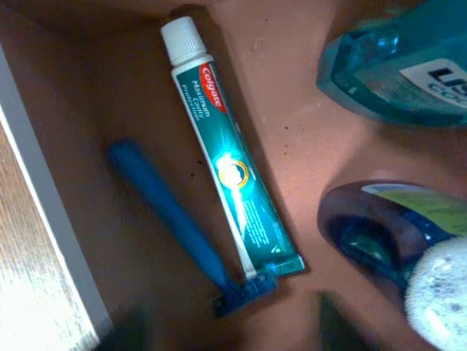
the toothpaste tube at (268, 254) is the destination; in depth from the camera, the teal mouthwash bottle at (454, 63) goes farther
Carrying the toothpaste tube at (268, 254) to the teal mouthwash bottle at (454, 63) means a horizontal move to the right in the frame.
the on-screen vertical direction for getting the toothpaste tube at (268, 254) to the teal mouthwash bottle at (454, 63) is up
